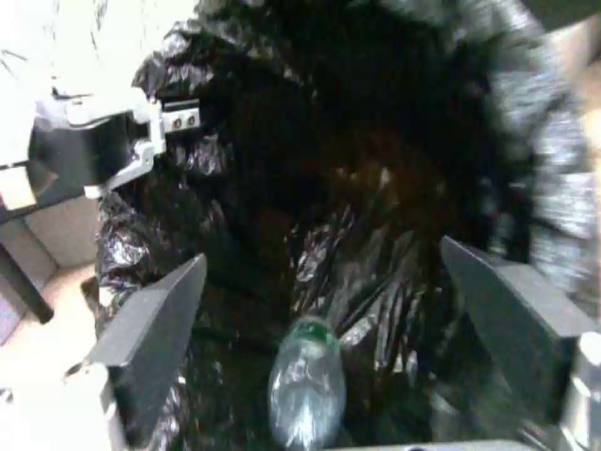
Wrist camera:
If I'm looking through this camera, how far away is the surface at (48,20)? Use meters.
0.376
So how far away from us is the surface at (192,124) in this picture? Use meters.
0.234
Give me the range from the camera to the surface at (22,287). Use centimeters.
61.9
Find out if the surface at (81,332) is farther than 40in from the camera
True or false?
False.
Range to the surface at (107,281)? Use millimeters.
199
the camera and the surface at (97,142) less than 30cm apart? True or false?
True.
